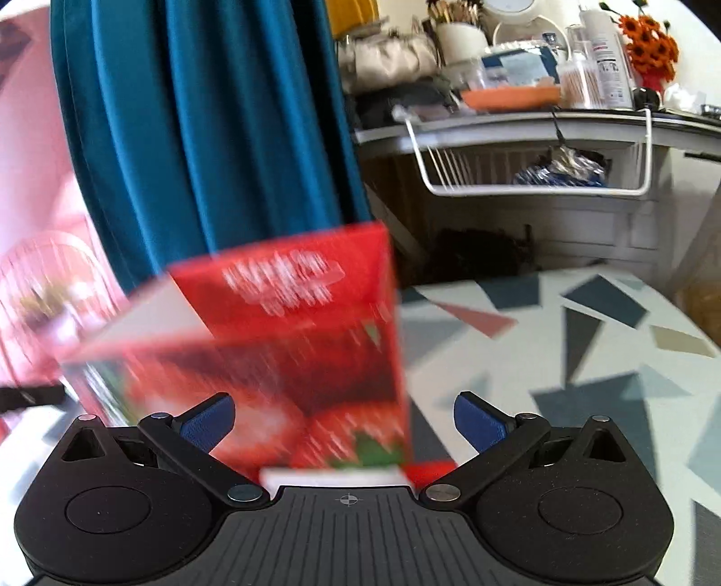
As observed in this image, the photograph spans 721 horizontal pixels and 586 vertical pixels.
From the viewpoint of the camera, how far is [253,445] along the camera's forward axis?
21.9 cm

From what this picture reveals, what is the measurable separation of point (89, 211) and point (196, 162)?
0.234 meters

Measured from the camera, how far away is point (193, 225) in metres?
0.505

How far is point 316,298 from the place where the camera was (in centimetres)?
40.5

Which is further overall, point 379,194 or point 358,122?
point 379,194

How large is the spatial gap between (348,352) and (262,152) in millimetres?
434

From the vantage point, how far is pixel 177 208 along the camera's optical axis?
482 millimetres

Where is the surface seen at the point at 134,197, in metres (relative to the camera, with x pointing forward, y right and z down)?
(0.444, -0.341, -0.191)

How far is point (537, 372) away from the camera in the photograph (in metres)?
0.273

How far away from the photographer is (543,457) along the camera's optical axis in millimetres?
70

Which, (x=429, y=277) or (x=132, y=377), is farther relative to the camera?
(x=429, y=277)

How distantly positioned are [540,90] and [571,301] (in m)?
0.283

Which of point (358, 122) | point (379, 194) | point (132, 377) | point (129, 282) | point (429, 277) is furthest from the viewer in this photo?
point (429, 277)

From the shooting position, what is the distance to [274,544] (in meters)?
0.043

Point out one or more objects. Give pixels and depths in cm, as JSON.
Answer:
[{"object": "cluttered shelf", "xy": [540, 116], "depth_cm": 32.5}]

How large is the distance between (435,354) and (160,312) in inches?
13.09

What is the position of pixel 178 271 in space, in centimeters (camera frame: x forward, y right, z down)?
(41.8, -22.8, -6.0)

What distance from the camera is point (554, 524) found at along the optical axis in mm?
40
